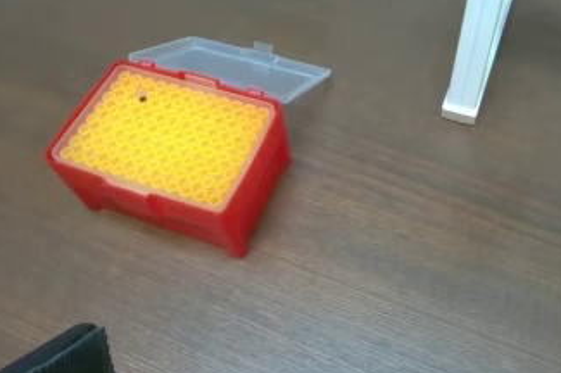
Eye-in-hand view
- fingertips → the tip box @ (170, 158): 25.3 cm.
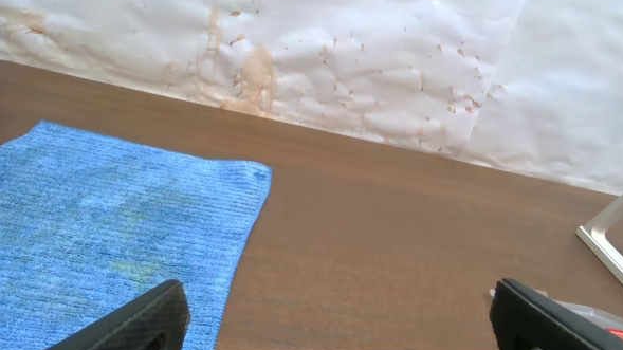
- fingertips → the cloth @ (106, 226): 29.4 cm.
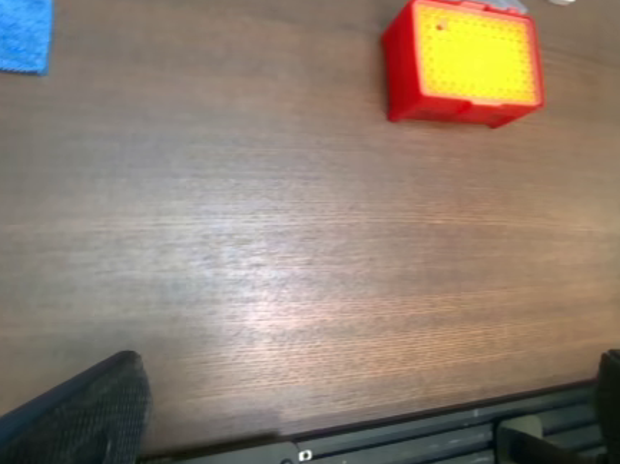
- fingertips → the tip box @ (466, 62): 32.4 cm.
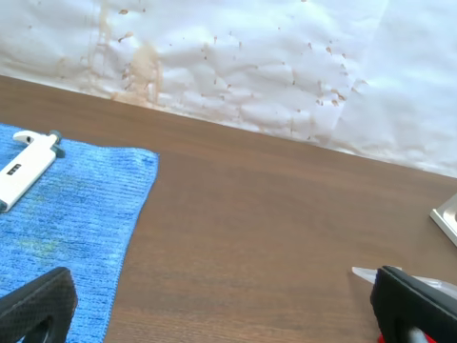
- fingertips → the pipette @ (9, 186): 29.5 cm.
